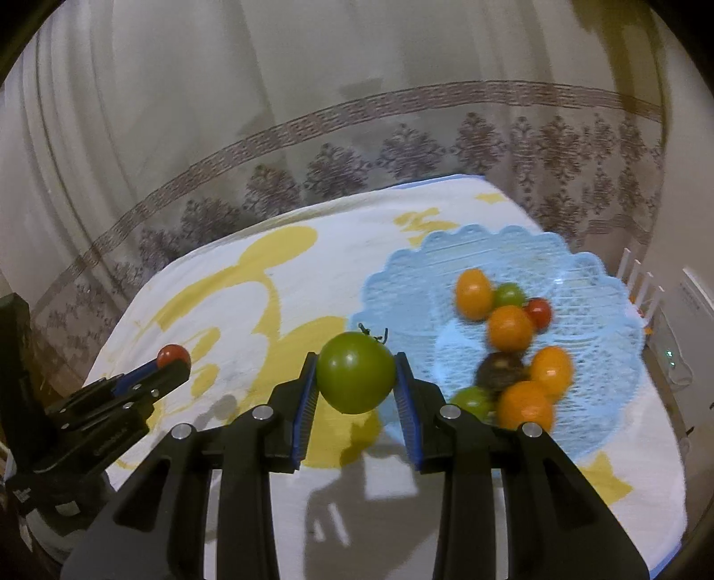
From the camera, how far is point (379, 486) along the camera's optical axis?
0.15 metres

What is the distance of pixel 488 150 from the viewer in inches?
18.98

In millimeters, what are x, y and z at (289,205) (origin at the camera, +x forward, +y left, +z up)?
(589, 146, 195)

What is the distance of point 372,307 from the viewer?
0.672ft

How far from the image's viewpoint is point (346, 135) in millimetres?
477

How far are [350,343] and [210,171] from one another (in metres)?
0.56

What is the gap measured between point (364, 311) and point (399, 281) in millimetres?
47

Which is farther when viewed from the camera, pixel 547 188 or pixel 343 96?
pixel 547 188

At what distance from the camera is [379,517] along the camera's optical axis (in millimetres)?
133

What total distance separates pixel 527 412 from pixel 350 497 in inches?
5.01

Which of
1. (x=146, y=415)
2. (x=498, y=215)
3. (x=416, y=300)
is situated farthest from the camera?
(x=498, y=215)

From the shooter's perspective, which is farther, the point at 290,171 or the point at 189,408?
the point at 290,171

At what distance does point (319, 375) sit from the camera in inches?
4.27

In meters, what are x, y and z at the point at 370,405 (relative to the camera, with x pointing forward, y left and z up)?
(0.107, -0.007, -0.047)

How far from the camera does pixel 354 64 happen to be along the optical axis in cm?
37.8

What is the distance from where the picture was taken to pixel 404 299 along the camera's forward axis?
0.23 metres

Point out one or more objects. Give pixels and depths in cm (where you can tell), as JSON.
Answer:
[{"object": "light blue basket", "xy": [446, 258], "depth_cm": 24.1}, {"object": "green tomato", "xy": [355, 379], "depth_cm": 10.2}, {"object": "socket strip", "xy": [669, 348]}]

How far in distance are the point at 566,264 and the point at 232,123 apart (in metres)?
0.59
